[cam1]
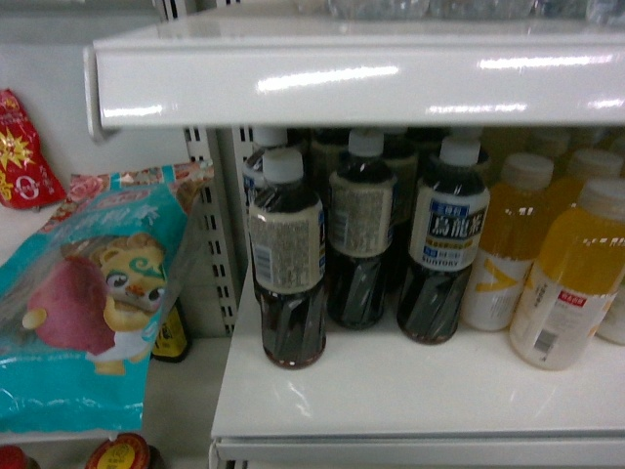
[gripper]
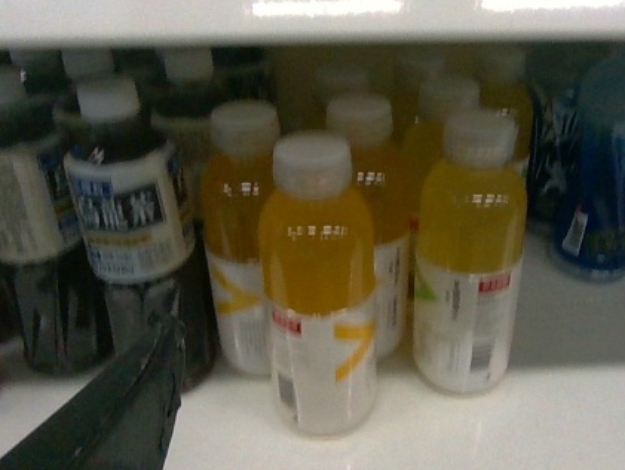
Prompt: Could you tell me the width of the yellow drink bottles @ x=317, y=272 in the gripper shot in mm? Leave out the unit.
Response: 60

